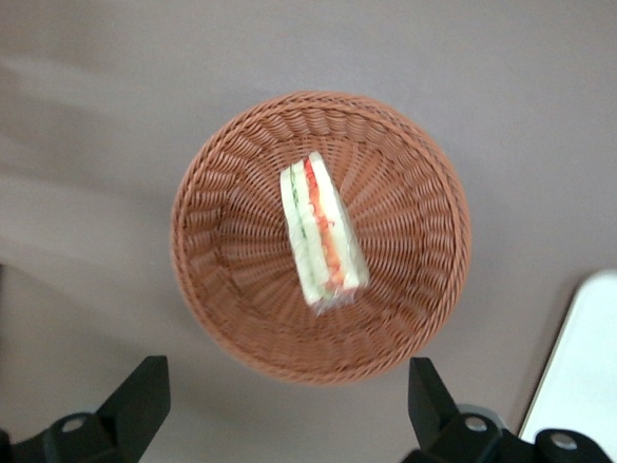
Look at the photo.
Prompt: At what distance from the camera does the round reddish-brown wicker basket at (220, 238) appear (centimeters)?
Response: 44.9 cm

Prompt: Depth to the cream tray at (605, 374), please. Give it in centimeters.
Response: 45.9 cm

Prompt: Please tell me the depth of the point at (127, 52) as seen from the camera. Give it in centimeters.
Response: 42.9 cm

Prompt: Next: the point at (172, 100) or the sandwich at (322, 234), which is closer to the camera?
Response: the sandwich at (322, 234)

